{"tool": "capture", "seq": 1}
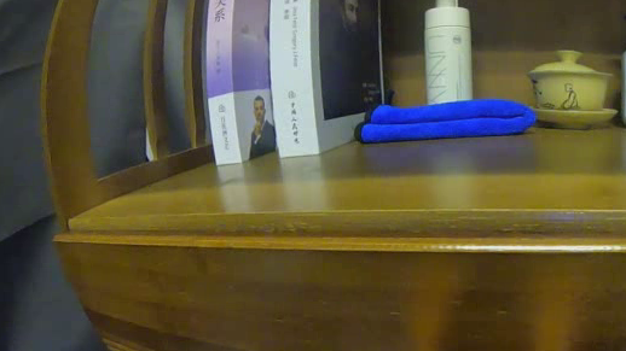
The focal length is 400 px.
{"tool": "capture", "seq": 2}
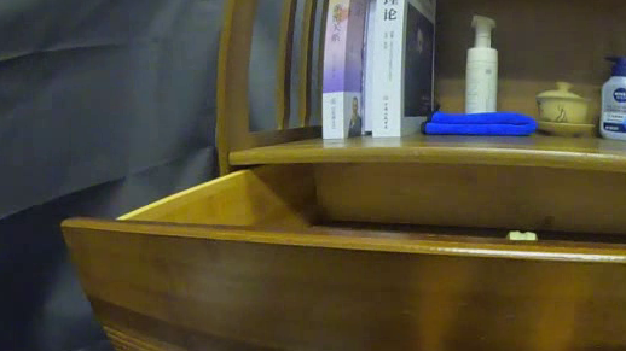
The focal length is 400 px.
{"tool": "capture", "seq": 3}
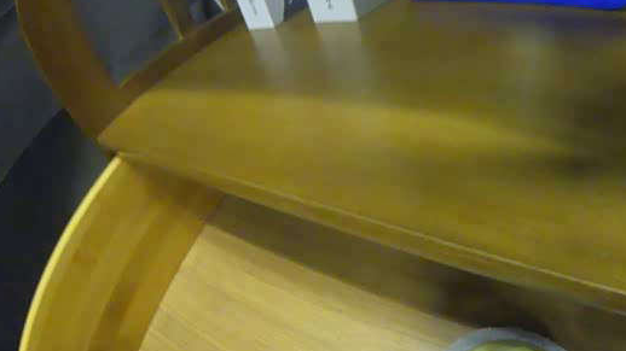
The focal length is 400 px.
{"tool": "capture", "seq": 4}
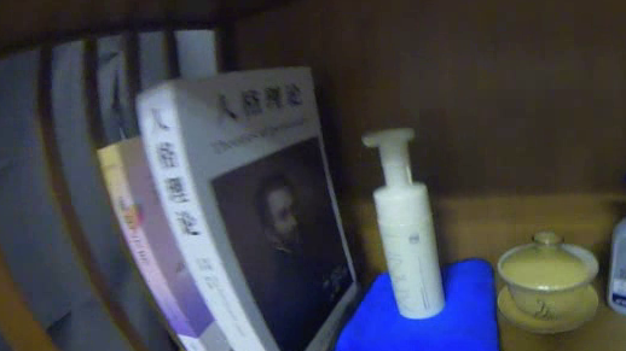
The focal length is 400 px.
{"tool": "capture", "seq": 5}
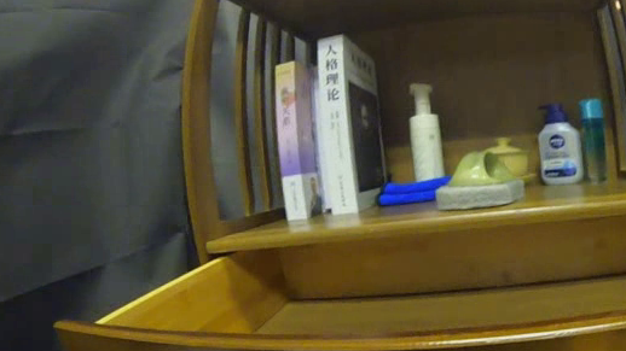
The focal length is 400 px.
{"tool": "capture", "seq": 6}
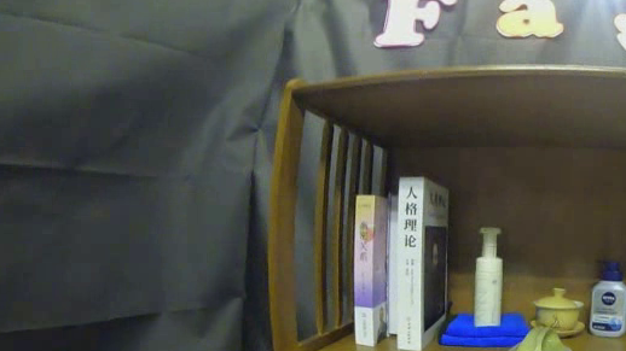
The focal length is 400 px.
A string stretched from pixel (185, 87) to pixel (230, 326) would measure 70cm.
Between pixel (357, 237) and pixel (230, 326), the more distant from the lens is pixel (230, 326).
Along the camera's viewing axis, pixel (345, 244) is 59cm out.
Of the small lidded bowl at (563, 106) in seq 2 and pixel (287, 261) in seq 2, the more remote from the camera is the small lidded bowl at (563, 106) in seq 2.
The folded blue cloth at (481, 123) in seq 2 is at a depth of 44cm.
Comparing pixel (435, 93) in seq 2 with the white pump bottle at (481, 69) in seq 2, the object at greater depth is pixel (435, 93) in seq 2.
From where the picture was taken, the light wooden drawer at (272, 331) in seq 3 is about 23cm away.
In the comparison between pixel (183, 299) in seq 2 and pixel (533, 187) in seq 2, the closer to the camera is pixel (183, 299) in seq 2.
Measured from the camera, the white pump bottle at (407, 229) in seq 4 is 29cm away.
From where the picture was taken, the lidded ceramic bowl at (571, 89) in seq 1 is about 27cm away.
